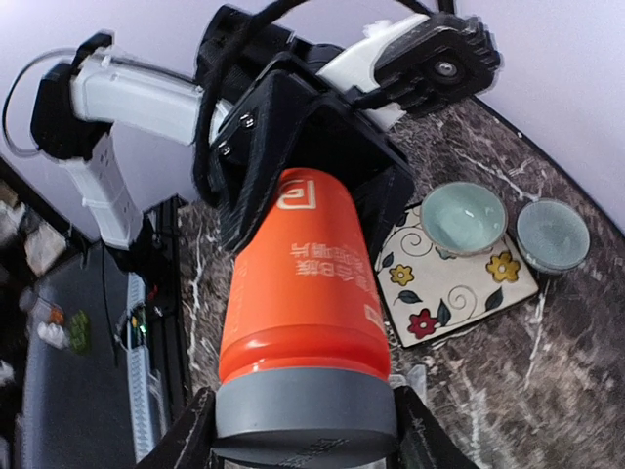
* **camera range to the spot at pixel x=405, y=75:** 12.8 cm
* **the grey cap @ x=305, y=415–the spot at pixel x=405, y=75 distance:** 13.1 cm
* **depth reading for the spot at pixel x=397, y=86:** 13.3 cm
